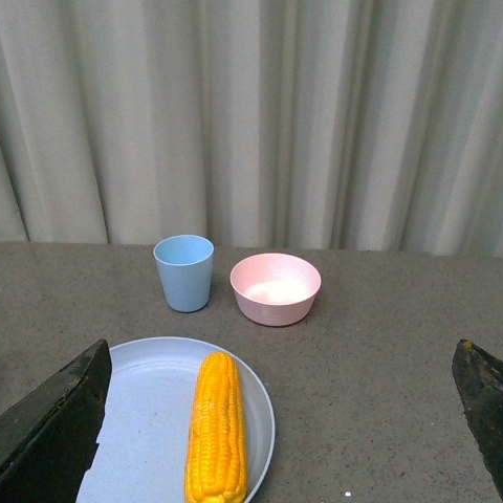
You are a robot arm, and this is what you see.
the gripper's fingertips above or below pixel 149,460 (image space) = Above.
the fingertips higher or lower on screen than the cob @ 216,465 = Higher.
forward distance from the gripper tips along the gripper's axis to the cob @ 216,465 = 11cm.
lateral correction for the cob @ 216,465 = Left.
